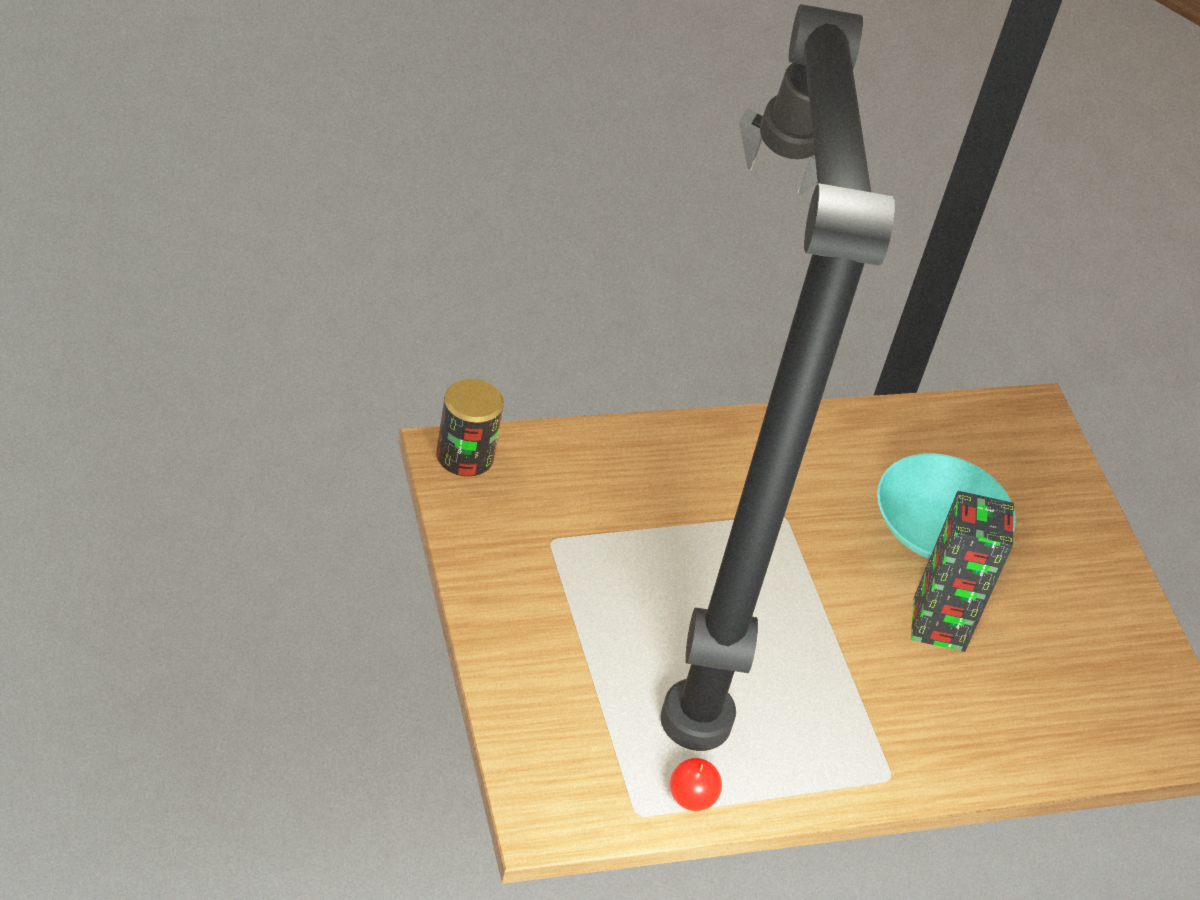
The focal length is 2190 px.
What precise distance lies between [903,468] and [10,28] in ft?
8.687

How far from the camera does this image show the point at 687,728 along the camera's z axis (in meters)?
2.507

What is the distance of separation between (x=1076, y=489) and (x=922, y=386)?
1.463 metres

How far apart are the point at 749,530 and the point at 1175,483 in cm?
223.2

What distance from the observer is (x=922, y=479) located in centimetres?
285.6

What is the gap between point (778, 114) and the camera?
8.314 feet

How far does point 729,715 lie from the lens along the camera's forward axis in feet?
8.297

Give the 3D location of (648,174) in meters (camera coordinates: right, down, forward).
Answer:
(0.104, -0.589, 4.684)

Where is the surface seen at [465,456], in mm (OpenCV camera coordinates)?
(-168, 8, 2732)

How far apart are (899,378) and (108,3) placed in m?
1.977

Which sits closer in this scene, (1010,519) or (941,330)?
(1010,519)

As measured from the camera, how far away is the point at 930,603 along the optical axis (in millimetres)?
2641

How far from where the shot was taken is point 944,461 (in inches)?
112.41

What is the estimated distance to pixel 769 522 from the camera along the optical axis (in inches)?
89.37

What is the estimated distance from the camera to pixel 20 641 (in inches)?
142.57

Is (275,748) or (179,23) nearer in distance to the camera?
(275,748)

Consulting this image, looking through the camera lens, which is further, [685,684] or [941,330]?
[941,330]

